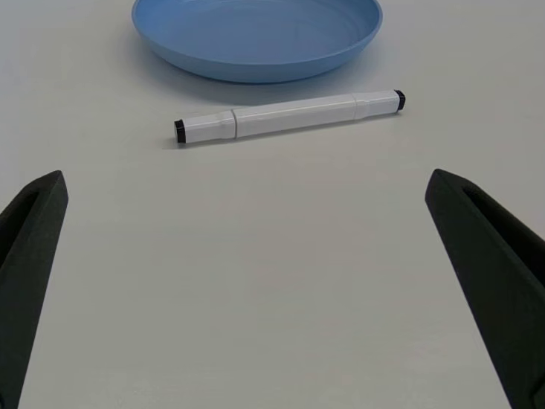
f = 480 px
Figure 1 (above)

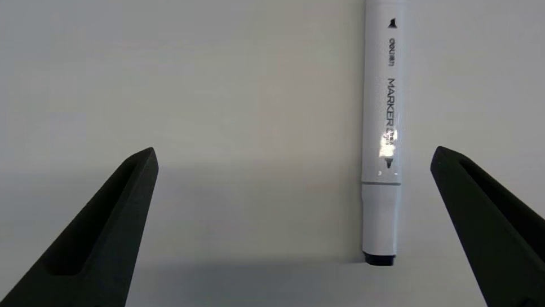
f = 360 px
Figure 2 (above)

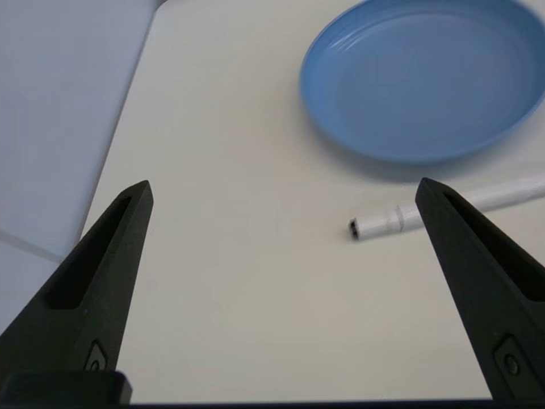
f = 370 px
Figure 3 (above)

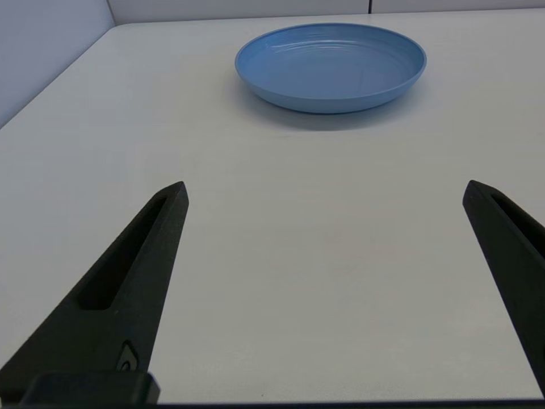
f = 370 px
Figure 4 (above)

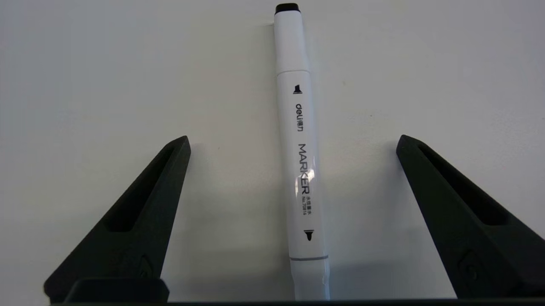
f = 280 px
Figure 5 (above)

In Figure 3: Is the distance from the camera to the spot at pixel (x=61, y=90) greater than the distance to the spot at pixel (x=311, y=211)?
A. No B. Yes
B
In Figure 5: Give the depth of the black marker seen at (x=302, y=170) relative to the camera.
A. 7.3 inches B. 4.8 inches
B
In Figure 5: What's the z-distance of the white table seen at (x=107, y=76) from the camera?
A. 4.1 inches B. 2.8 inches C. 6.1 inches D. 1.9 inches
C
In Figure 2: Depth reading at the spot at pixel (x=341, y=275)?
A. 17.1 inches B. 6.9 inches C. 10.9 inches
B
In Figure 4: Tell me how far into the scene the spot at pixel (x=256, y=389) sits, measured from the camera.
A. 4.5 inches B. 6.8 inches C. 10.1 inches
B
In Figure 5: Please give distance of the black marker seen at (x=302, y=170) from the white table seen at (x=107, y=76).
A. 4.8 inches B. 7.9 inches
A
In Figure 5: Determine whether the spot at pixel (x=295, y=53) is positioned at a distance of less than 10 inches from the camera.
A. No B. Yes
B
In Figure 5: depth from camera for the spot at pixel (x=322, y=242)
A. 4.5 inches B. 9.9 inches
A
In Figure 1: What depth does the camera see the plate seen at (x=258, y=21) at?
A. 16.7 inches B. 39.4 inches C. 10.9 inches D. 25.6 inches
A
